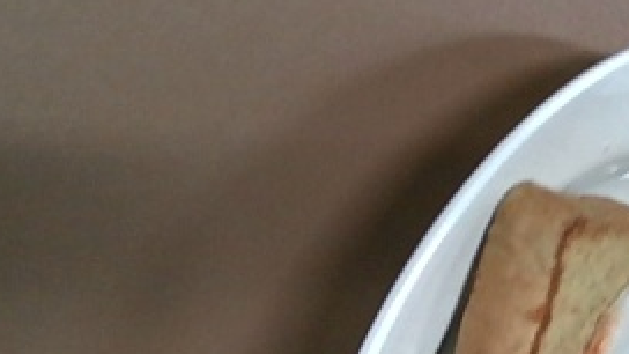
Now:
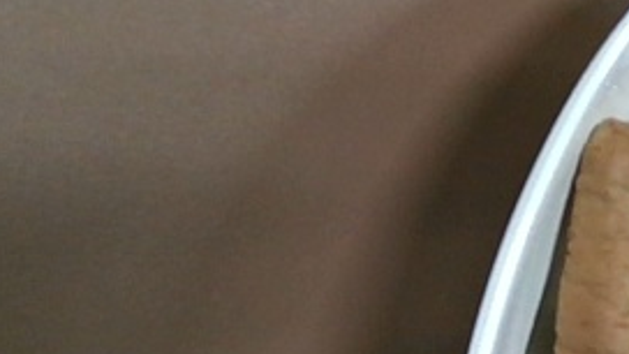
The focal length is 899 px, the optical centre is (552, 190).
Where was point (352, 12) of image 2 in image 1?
[358, 66]
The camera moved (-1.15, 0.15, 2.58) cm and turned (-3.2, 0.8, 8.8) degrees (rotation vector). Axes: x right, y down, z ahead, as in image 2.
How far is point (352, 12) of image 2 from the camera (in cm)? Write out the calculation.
Match in image 1: (358, 66)
Lens distortion: small
With the camera's turn undone = (358, 66) rotated by (3.2, -0.8, -8.8) degrees = (322, 47)
Parallax in y = 47 − 12 = 35 px
Pixels from centre = 47 − 190 = -143 px
Depth = (focal length × move down − pixels from centre × move ahead) ÷ parallax = (899 × 0.15 − (-143) × 2.58) ÷ 35 = (134.85 − (-368.94)) ÷ 35 = 503.79 ÷ 35 = 14.4 cm
